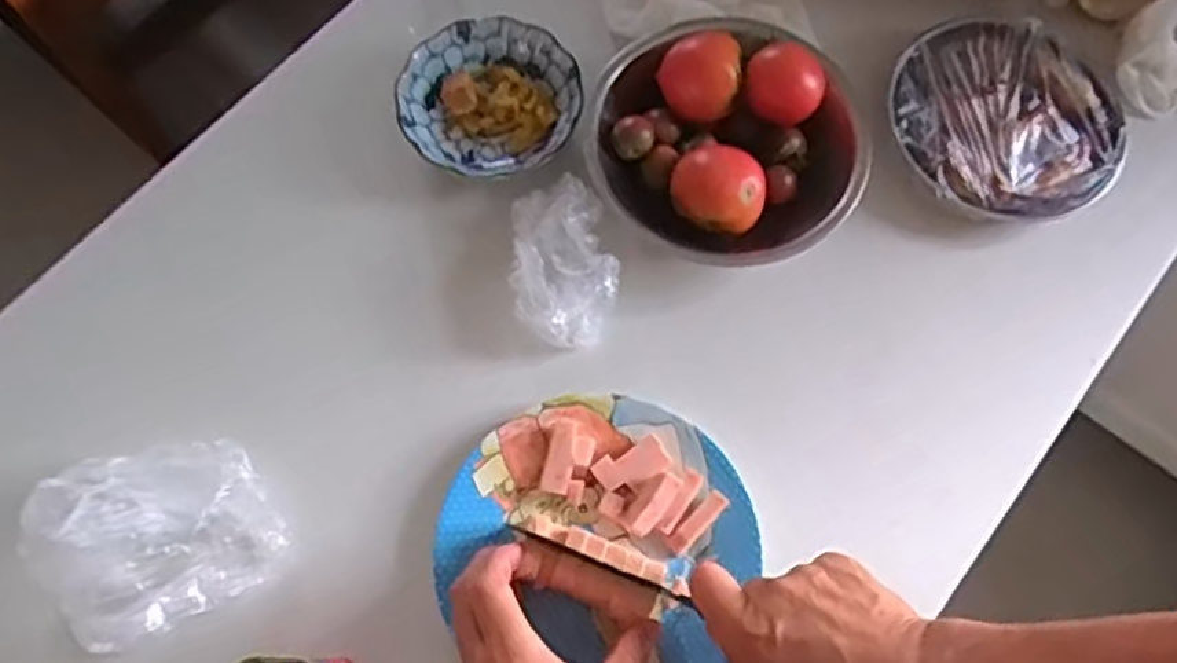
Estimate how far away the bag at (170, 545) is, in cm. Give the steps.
Edges: (40, 585), (259, 476)
True span ≈ 13.9 cm
Apparent span = √((259 - 40)² + (585 - 476)²) = 245 px
Focal length ≈ 880 px
Distance = focal length · true span / apparent span = 880 · 13.9 / 245 = 49.9 cm
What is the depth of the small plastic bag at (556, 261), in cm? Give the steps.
Edges: (566, 173), (565, 348)
True span ≈ 11.5 cm
Apparent span = √((566 - 565)² + (348 - 173)²) = 175 px
Distance = focal length · true span / apparent span = 880 · 11.5 / 175 = 57.8 cm
